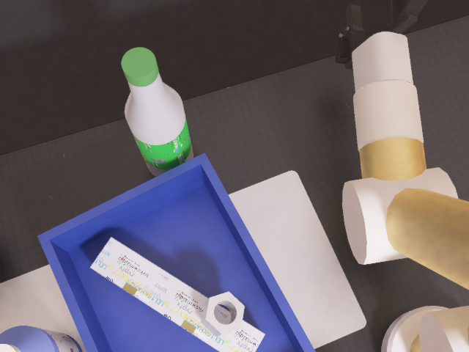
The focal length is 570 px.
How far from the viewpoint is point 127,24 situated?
3.504ft

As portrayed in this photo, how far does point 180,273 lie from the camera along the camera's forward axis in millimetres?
658

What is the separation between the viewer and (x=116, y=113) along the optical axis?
1.368 metres

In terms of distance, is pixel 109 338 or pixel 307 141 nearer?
pixel 109 338

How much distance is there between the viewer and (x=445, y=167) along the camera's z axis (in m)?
0.702

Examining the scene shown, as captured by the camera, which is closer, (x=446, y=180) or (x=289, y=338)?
(x=446, y=180)

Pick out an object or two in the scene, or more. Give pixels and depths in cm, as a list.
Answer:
- bottle (154, 114): 54.5 cm

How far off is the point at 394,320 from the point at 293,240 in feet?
0.474

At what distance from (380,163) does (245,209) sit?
0.197 meters

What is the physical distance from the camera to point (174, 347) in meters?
0.631

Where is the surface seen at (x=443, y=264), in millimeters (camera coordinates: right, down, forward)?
(158, 67, 426)

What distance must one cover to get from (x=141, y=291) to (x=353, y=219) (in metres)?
0.240

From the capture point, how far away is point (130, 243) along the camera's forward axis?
0.670 m

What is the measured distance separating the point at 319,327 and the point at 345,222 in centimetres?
13.3

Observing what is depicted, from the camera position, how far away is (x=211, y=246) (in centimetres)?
66.9

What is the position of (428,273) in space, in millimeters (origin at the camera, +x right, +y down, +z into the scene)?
(226, 114, 659)

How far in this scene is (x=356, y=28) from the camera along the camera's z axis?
0.652 m

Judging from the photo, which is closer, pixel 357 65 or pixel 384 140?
pixel 384 140
